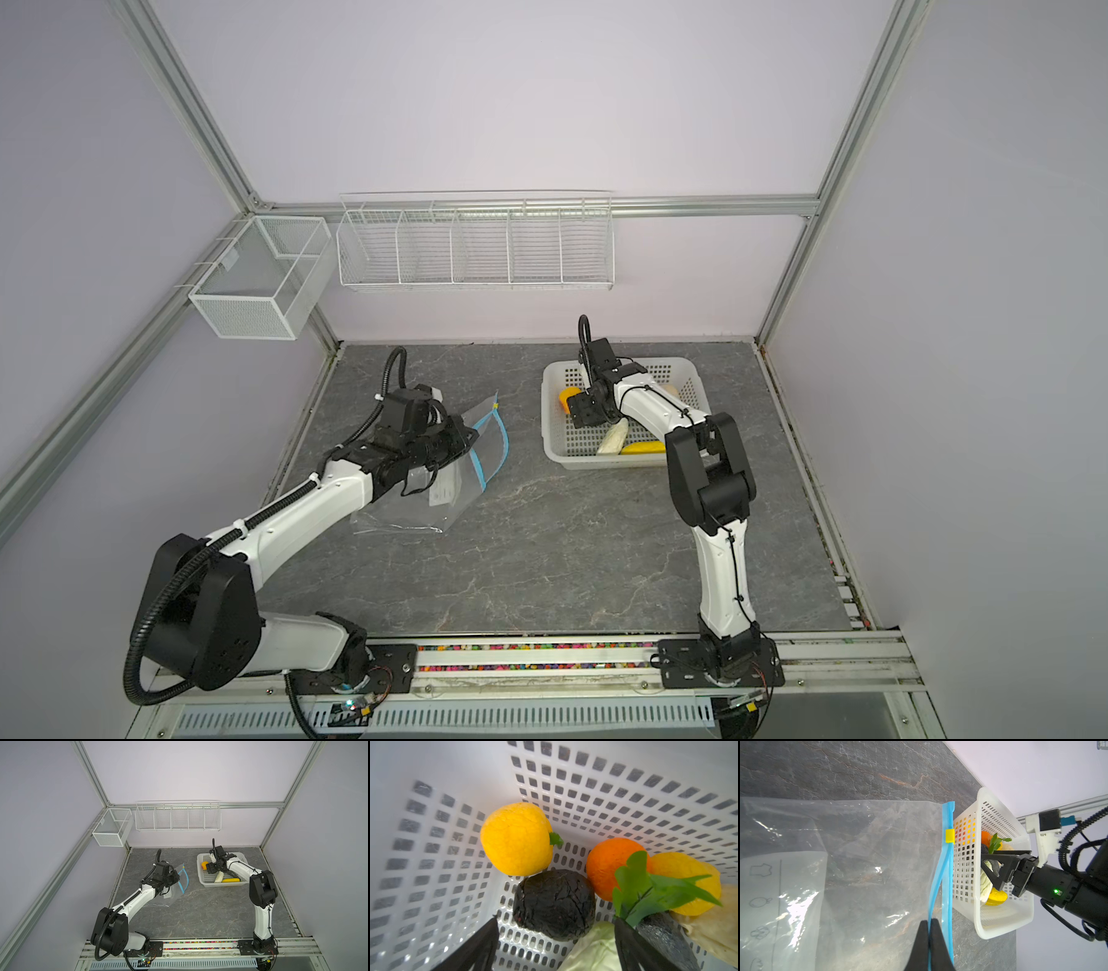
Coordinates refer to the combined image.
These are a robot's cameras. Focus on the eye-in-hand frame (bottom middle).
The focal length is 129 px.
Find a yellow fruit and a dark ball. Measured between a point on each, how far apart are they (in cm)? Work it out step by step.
Yellow fruit: at (515, 838), depth ≈ 9.6 cm
Dark ball: at (553, 900), depth ≈ 10.1 cm
Offset across the image ≈ 5.3 cm
Depth offset = 10.1 - 9.6 = 0.5 cm
Straight-line distance = sqrt(offset across the image^2 + depth offset^2) = sqrt(5.3^2 + 0.5^2) = 5.3 cm
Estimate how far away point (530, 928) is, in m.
0.103
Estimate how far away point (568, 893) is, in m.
0.102
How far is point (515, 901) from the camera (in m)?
0.109
